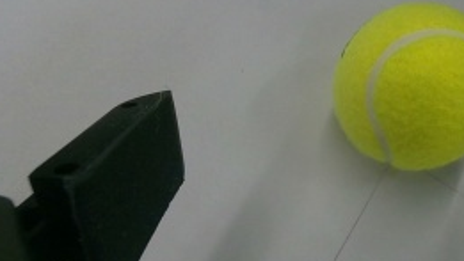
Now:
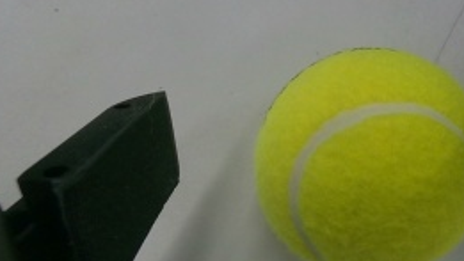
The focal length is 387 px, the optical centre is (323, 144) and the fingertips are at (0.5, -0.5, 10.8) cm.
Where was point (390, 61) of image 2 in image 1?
[435, 6]
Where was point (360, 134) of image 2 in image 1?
[417, 47]
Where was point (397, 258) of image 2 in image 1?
[440, 136]
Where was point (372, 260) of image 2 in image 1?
[424, 136]
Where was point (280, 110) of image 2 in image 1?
[359, 41]
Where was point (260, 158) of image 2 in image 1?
[341, 74]
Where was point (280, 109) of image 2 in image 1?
[358, 40]
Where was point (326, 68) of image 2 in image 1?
[390, 12]
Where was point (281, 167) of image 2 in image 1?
[361, 74]
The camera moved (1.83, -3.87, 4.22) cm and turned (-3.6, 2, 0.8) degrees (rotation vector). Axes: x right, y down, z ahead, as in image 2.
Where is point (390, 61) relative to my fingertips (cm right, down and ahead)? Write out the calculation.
Match in image 1: (435, 6)
Lens distortion: small
Corrected for the turn = (435, 6) rotated by (3.6, -2, -0.8) degrees = (421, -22)
Shift in y = -22 - 61 = -83 px
Pixels from centre = -22 - 144 = -166 px
Depth = (focal length * move down - pixels from centre * move ahead) / shift = (387 * (-3.87) - (-166) * 4.22) / (-83) = (-1497.69 - (-700.52)) / (-83) = -797.17 / (-83) = 9.6 cm
Right of the camera = (x - centre x) * depth / focal length = (390 - 323) * 9.6 / 387 = 1.7 cm
Down from the camera = (y - centre y) * depth / focal length = (61 - 144) * 9.6 / 387 = -2.1 cm
From the fingertips = (right, down, depth) - fingertips = (1.7, -2.1, 9.6) - (0.5, -0.5, 10.8) = (1.2, -1.6, -1.2) cm
Would closing now pinch that exact spot? no
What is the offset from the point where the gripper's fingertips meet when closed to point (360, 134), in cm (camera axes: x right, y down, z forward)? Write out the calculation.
Match in image 1: (417, 47)
Lens distortion: small
Corrected for the turn = (417, 47) rotated by (3.6, -2, -0.8) degrees = (403, 20)
Shift in y = 20 - 134 = -114 px
Pixels from centre = 20 - 144 = -124 px
Depth = (focal length * move down - pixels from centre * move ahead) / shift = (387 * (-3.87) - (-124) * 4.22) / (-114) = (-1497.69 - (-523.28)) / (-114) = -974.41 / (-114) = 8.5 cm
Right of the camera = (x - centre x) * depth / focal length = (360 - 323) * 8.5 / 387 = 0.8 cm
Down from the camera = (y - centre y) * depth / focal length = (134 - 144) * 8.5 / 387 = -0.2 cm
From the fingertips = (right, down, depth) - fingertips = (0.8, -0.2, 8.5) - (0.5, -0.5, 10.8) = (0.3, 0.3, -2.3) cm
Would closing now pinch that exact spot? yes
